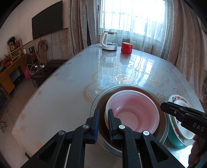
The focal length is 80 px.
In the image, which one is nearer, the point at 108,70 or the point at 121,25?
the point at 108,70

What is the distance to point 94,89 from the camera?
0.26m

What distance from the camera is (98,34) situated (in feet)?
2.86

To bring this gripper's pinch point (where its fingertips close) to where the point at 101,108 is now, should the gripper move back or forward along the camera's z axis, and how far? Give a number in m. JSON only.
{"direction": "forward", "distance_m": 0.025}

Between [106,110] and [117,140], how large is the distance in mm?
75

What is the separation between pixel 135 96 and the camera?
17.9 cm

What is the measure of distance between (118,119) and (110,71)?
10.87 inches

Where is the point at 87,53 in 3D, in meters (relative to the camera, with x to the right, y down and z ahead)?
(-0.112, -0.261, 0.518)

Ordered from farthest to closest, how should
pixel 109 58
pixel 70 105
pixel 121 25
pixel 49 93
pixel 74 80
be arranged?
pixel 121 25, pixel 109 58, pixel 74 80, pixel 49 93, pixel 70 105

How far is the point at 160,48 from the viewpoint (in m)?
0.78

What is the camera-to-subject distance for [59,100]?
0.22 meters

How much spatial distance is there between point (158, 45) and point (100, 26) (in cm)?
84.3

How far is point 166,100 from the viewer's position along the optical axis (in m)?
0.21

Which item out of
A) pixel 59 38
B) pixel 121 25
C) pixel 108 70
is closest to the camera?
pixel 108 70

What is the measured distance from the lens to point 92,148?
0.13m

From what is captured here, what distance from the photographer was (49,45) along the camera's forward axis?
3.664 ft

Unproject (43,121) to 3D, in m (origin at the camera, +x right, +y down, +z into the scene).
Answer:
(-0.166, 0.088, 0.161)

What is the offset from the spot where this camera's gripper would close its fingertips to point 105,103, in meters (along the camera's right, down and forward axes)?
(0.005, -0.007, 0.032)

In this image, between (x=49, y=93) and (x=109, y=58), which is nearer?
(x=49, y=93)

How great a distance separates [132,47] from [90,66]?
38.2 centimetres

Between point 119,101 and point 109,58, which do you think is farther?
point 109,58

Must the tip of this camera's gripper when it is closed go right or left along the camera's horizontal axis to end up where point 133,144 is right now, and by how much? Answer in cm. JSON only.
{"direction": "right", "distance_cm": 2.6}

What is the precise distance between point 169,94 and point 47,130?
18.20 inches

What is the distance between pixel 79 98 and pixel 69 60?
33.0 cm

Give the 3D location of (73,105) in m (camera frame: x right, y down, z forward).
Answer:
(-0.083, 0.044, 0.210)

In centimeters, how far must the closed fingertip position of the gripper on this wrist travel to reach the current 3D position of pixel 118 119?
4.0

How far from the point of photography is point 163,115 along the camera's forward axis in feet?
0.44
